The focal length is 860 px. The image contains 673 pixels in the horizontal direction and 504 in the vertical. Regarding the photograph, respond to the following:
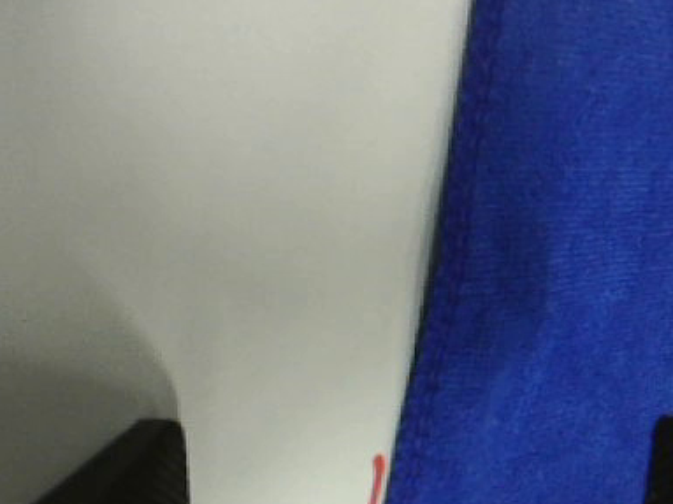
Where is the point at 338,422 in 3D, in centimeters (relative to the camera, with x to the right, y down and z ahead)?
(0.0, 2.7, 14.0)

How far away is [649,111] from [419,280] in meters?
0.054

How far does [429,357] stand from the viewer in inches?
5.69

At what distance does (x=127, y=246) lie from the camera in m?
0.113

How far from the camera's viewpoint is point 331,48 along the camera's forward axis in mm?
118

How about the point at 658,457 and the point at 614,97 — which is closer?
the point at 658,457

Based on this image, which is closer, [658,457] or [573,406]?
[658,457]

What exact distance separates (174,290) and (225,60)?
3.1 centimetres

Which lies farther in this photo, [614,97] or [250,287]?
[614,97]

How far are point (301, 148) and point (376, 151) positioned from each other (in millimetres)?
13

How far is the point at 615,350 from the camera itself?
170 mm

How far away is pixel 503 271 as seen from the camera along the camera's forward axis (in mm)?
147

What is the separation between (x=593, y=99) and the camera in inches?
5.70

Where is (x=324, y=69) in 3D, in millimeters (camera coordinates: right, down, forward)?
(-2, -25, 119)

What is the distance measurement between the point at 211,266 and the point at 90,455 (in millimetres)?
30

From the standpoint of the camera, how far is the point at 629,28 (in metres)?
0.144

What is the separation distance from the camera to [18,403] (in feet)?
0.369

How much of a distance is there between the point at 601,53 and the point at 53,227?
0.091m

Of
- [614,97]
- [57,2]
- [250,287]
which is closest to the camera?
[57,2]

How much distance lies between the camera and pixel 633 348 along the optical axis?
173 millimetres

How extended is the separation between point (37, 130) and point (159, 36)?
18 millimetres

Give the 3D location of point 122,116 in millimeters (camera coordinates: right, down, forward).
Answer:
(-26, -16, 107)

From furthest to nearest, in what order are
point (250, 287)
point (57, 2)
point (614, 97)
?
point (614, 97)
point (250, 287)
point (57, 2)
